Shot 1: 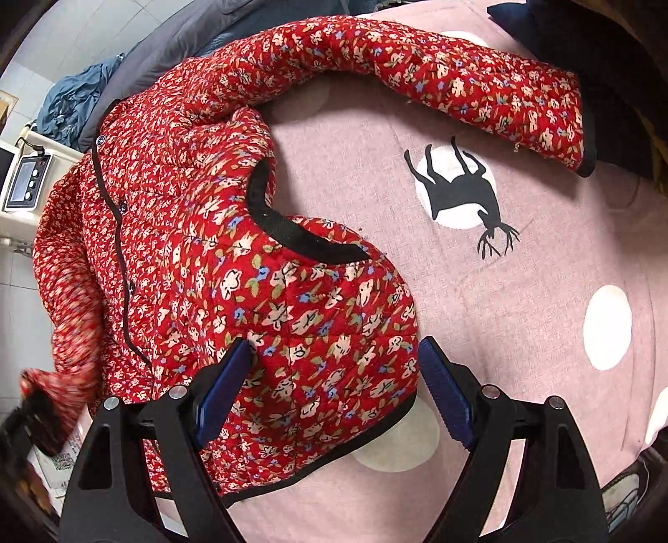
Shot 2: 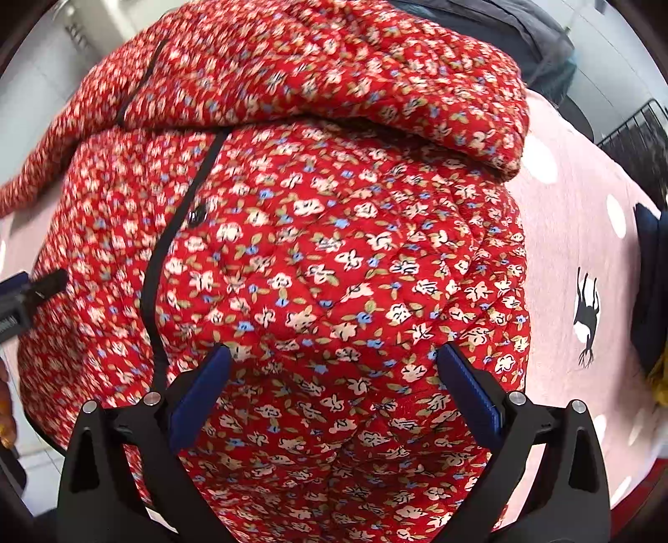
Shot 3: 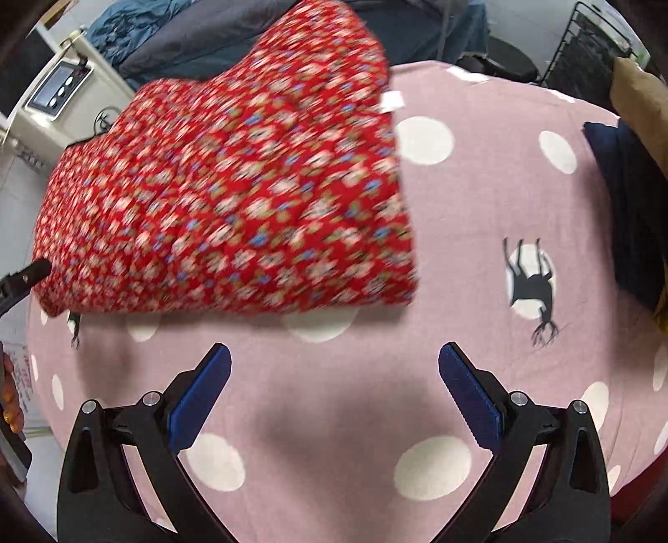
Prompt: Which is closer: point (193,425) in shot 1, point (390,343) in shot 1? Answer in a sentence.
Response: Between point (193,425) in shot 1 and point (390,343) in shot 1, the one that comes first in depth is point (193,425) in shot 1.

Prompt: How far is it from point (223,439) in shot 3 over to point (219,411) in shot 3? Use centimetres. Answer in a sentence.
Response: The distance of point (223,439) in shot 3 from point (219,411) in shot 3 is about 3.0 centimeters.

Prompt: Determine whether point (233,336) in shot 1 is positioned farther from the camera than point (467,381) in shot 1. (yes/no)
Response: Yes.

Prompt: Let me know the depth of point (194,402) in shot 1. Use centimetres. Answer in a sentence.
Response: The camera sees point (194,402) in shot 1 at a depth of 7.0 centimeters.

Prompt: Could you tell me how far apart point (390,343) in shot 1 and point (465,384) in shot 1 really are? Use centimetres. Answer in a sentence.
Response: Taking depth into account, point (390,343) in shot 1 and point (465,384) in shot 1 are 7.2 centimeters apart.

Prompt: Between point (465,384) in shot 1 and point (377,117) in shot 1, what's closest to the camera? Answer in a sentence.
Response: Of point (465,384) in shot 1 and point (377,117) in shot 1, the one in front from the camera's view is point (465,384) in shot 1.

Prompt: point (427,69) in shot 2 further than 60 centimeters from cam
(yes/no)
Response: No.

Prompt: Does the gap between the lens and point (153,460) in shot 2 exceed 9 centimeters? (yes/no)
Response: No.

